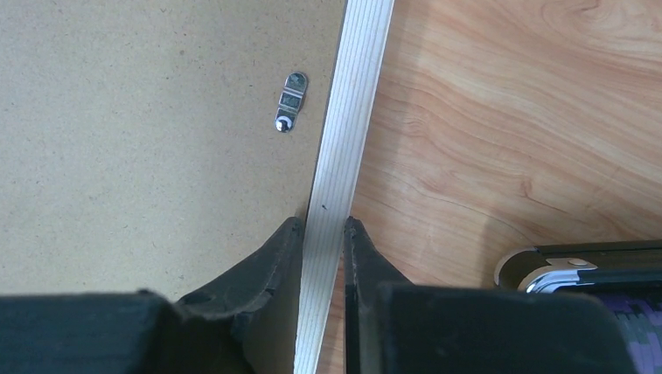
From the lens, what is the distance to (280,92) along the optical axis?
14.1cm

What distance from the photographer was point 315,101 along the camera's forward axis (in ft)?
0.466

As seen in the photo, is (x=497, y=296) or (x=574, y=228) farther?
(x=574, y=228)

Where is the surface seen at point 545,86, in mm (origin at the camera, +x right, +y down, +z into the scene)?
(85, -40, 147)

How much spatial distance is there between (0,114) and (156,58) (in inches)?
2.63

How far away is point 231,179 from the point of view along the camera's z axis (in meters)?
0.150

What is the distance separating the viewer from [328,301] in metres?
0.156

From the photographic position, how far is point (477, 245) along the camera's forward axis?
16.5 centimetres

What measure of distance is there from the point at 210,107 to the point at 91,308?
0.394 ft

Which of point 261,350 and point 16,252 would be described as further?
point 16,252

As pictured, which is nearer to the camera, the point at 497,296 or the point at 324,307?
the point at 497,296

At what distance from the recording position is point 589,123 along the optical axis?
0.150 meters

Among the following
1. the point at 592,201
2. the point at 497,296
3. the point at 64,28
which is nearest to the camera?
the point at 497,296

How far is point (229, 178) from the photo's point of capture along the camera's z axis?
0.150m

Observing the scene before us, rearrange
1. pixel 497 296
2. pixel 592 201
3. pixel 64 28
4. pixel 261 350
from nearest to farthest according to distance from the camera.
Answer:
pixel 497 296 → pixel 261 350 → pixel 64 28 → pixel 592 201

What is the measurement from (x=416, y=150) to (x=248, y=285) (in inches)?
3.85

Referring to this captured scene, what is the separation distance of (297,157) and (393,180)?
0.137 ft

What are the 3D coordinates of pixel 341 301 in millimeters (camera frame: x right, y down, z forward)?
(5, 53, 172)

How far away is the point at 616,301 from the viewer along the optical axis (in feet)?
0.445

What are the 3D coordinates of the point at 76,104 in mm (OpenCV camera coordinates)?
(-98, -32, 143)

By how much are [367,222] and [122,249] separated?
0.104 meters

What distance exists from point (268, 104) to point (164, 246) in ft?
0.244

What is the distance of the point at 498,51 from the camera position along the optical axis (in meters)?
0.144
